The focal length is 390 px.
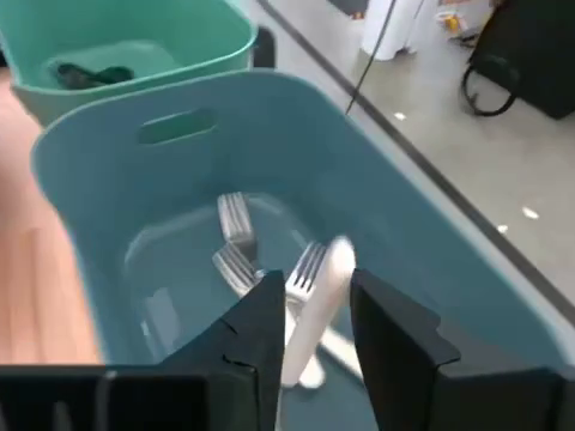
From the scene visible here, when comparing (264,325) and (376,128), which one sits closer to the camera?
(264,325)

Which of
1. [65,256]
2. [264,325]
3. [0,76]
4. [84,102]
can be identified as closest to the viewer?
[264,325]

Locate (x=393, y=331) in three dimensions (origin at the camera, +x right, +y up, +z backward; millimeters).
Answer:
(20, -22, -74)

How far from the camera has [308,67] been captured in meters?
2.055

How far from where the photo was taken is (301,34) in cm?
226.9

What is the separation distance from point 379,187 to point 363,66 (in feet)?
6.775

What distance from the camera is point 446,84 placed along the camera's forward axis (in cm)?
208.9

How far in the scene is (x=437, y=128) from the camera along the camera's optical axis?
1.846m

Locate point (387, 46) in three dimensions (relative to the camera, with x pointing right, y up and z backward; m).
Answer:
(0.552, 0.935, -2.129)

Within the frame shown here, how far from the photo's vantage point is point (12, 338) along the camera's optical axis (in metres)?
0.262

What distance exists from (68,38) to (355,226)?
0.407 metres

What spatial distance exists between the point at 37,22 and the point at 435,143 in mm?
1664

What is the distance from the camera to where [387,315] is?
0.077 m

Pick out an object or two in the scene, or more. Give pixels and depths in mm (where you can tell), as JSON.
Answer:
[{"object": "slim all-silver fork", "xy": [321, 278]}, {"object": "blue-grey plastic bin", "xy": [83, 162], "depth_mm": 240}]

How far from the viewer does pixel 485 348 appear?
64 mm

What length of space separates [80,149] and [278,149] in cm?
14.1

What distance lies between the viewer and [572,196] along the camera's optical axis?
1.648 meters

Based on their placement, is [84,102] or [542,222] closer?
[84,102]
